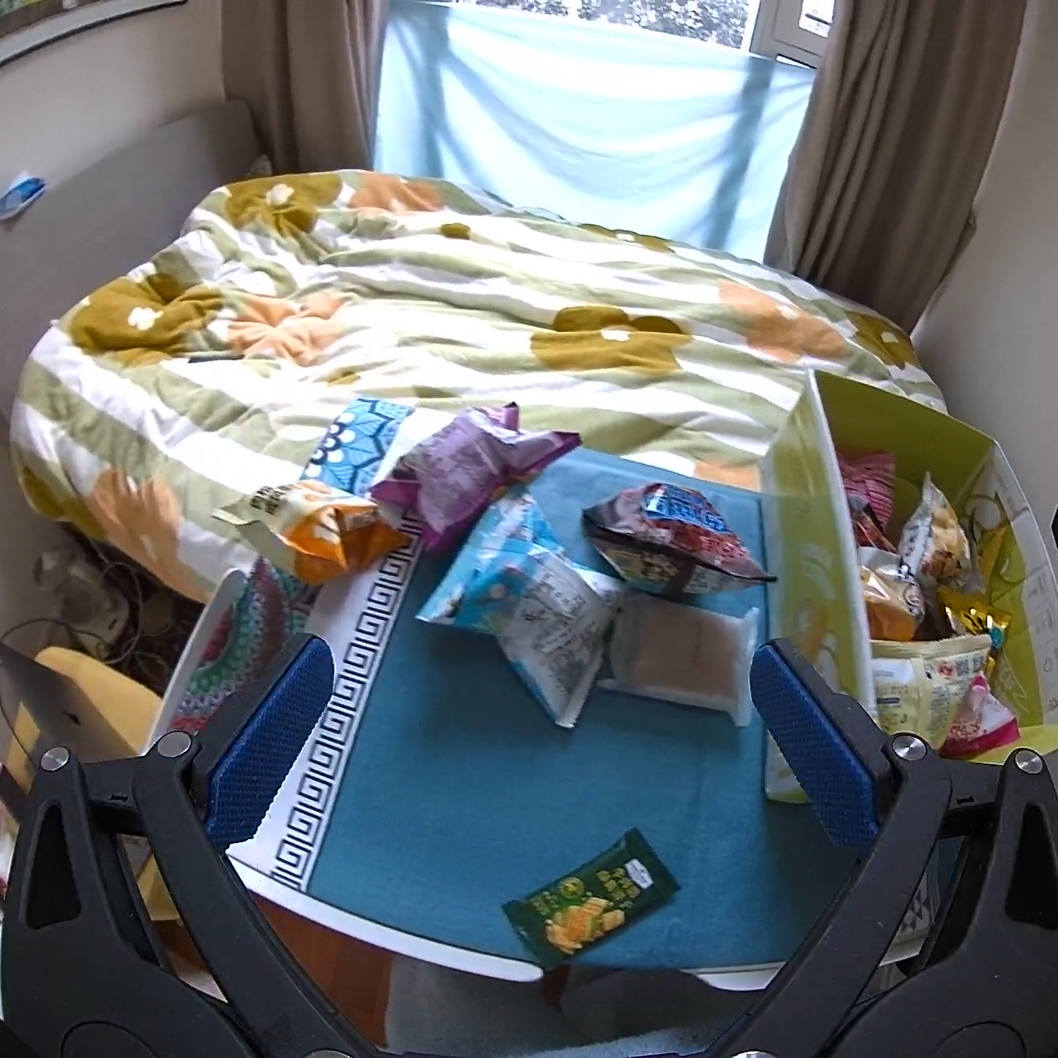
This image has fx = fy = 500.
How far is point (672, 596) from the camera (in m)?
0.342
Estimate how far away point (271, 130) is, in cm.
105.7
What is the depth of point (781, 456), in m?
0.400
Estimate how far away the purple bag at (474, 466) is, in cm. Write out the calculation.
Physical span ≈ 6.2 cm
Endpoints: (443, 427), (497, 495)
Span in the image = sqrt((497 - 443)^2 + (495 - 427)^2) = 87 px
Depth = focal length * physical span / span in the image = 500 * 6.2 / 87 = 35.6 cm
